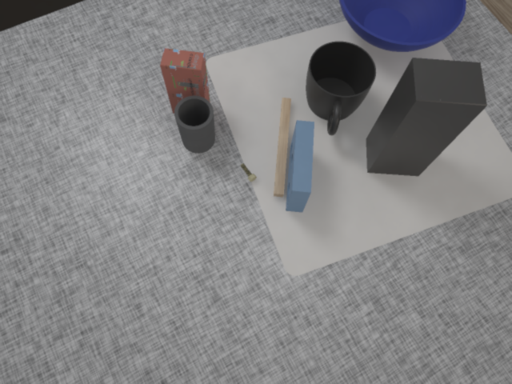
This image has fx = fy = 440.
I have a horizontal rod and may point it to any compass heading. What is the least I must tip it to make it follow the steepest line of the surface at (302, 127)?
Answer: 0 deg
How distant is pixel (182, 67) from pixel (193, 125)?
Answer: 10 centimetres
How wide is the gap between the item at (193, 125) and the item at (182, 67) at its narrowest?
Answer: 1 centimetre
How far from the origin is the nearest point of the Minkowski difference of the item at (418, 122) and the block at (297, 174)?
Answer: 8 centimetres
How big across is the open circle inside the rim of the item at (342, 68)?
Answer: 8 centimetres
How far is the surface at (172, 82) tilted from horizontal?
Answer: 90 deg
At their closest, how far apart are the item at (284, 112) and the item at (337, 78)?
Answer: 2 centimetres
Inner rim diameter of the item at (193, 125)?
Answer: 4 centimetres
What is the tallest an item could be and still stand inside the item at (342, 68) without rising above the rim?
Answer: 7 centimetres
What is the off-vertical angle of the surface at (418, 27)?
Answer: 50 deg
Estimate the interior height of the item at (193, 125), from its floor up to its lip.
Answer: 6 centimetres
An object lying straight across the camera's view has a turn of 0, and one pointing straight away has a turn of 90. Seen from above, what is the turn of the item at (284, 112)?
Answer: 85 deg
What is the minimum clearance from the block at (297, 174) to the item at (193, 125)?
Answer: 10 centimetres
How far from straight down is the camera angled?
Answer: 21 deg
